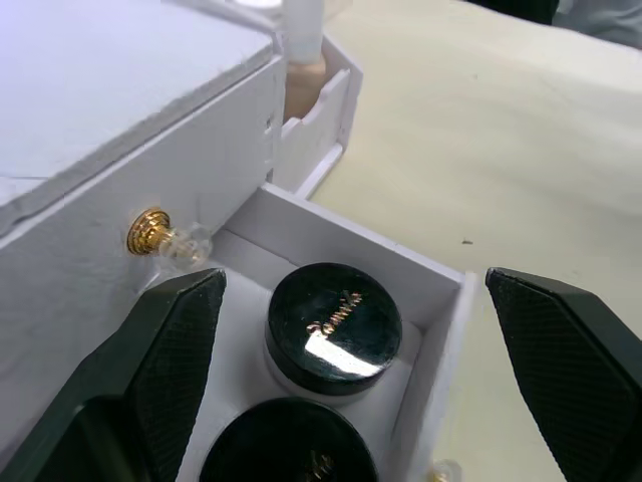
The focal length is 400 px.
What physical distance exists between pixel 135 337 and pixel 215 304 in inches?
1.15

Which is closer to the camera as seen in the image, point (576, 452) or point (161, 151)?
point (576, 452)

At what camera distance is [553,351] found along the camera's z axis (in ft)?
0.243

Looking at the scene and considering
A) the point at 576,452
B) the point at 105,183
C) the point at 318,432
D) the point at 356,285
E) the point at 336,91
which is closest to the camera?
the point at 576,452

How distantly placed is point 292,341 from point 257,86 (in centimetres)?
9.2

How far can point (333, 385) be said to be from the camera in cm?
14.2

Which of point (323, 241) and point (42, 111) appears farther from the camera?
point (323, 241)

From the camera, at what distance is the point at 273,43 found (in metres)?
0.143

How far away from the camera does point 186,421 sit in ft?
0.243

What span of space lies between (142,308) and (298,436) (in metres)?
0.072

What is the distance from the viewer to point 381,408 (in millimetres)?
167

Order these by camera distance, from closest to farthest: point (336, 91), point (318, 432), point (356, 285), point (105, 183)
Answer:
point (105, 183) < point (318, 432) < point (356, 285) < point (336, 91)

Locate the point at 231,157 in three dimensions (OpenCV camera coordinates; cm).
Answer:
(-3.0, -2.8, 13.8)

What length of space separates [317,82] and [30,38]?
15.5cm

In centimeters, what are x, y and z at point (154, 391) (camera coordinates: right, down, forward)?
(-2.6, 2.5, 6.3)

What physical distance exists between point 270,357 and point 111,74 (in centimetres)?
11.3

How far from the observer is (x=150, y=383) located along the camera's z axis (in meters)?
0.061

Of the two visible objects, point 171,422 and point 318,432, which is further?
point 318,432

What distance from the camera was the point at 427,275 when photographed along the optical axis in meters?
0.165

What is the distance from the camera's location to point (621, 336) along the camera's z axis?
65mm

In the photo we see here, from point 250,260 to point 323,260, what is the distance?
38 mm

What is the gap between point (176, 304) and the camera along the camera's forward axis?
7.4 cm

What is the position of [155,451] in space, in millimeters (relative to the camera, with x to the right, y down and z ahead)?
(-26, 34, 62)
